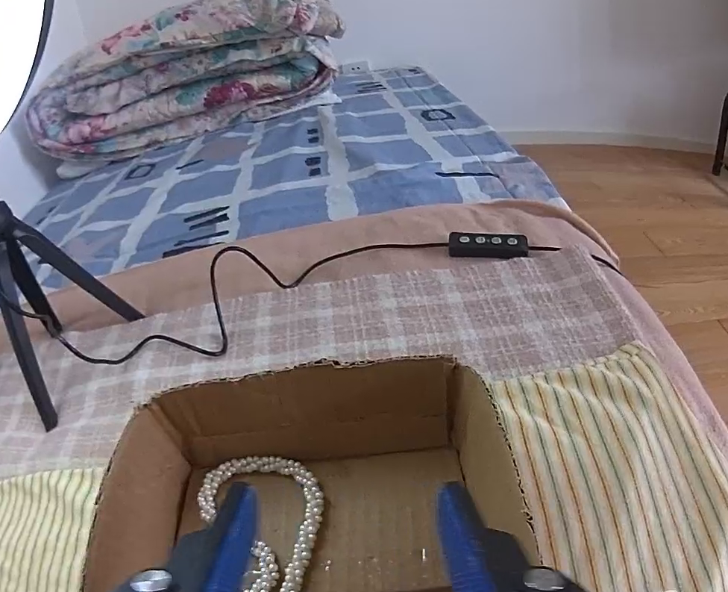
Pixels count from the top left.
the spot at pixel column 277, row 525/the spot at pixel column 274, row 237 closer to camera: spot at pixel column 277, row 525
extra depth of the spot at pixel column 232, row 309 over the spot at pixel column 21, row 520 (cm): 14.9
the spot at pixel column 617, row 516 distance from viewpoint (cm): 18.4
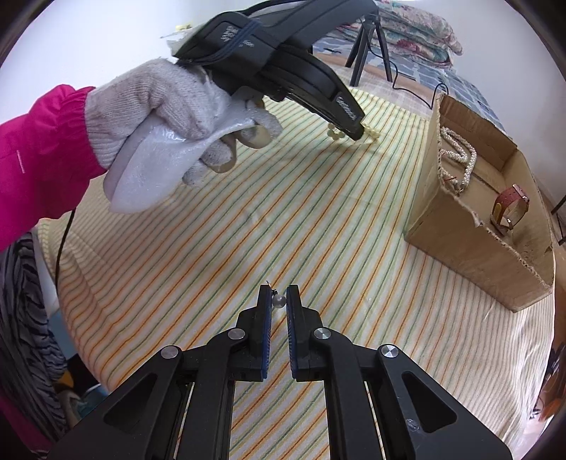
the spot at pixel column 431, row 354/the spot at pixel column 107, row 246 closer to camera: spot at pixel column 431, row 354
extra depth of the spot at pixel column 213, row 186 over the spot at pixel column 295, row 306 (cm): 9.0
the spot at pixel column 377, row 368 distance from viewpoint (cm): 6.3
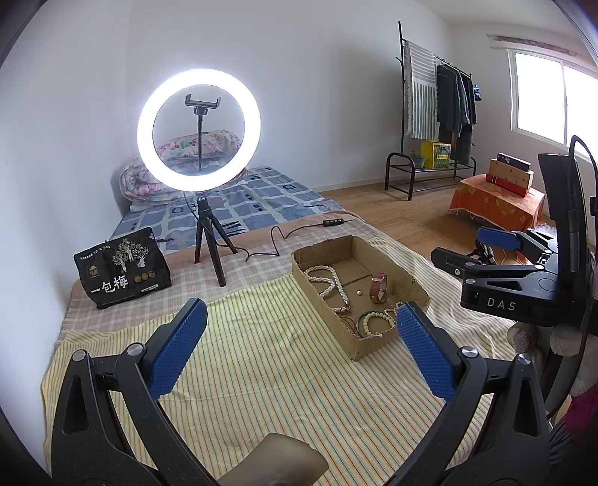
the spot at pixel column 169, row 343/the spot at pixel column 265, row 267 closer to camera: spot at pixel column 169, row 343
extra depth of the spot at pixel column 311, row 319 over the spot at pixel column 399, row 380 (cm): 12.4
the spot at pixel column 325, row 225 distance from viewpoint (cm): 73.0
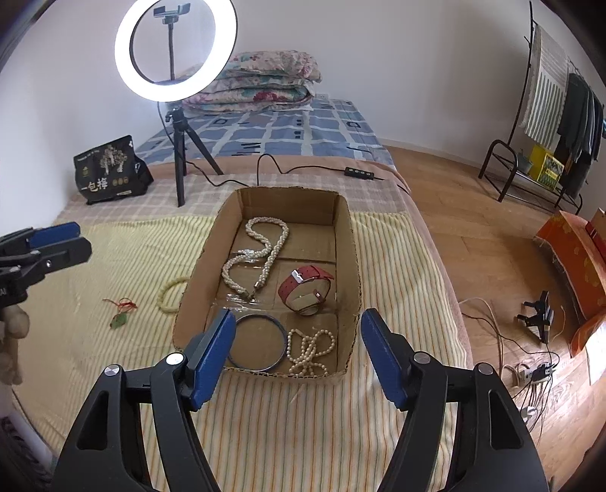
the spot at pixel column 338, row 242/the spot at pixel column 352, row 246 closer to camera: spot at pixel column 352, row 246
extra depth of the spot at pixel column 418, row 73 over the spot at pixel column 265, row 264 (cm): 76.0
the spot at pixel column 137, row 262 distance from viewpoint (cm): 31.8
